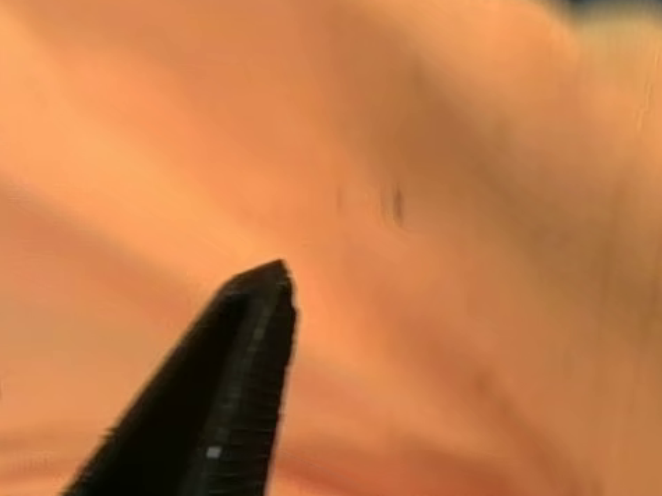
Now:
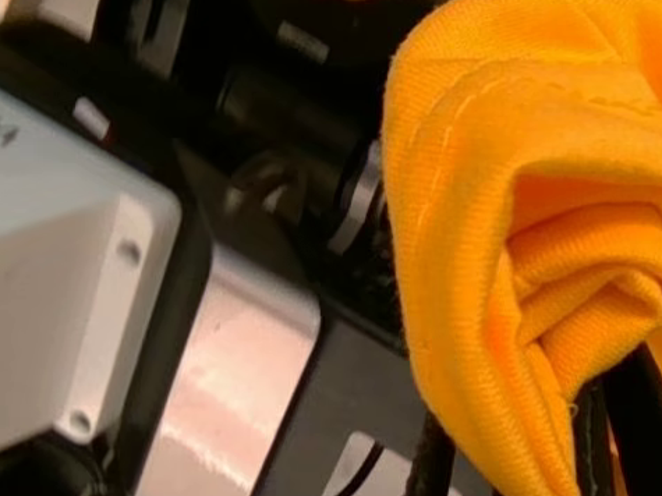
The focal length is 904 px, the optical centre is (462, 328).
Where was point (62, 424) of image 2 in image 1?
out of view
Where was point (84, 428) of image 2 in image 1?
out of view
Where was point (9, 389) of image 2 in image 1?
out of view
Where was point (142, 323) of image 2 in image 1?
out of view
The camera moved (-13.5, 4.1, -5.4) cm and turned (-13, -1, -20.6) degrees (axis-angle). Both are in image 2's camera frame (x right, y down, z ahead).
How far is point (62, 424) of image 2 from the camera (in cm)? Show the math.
In image 1: out of view, so can't triangulate
Estimated depth ≈ 43.5 cm
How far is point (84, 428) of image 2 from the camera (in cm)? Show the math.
In image 1: out of view, so can't triangulate
Estimated depth ≈ 43.9 cm
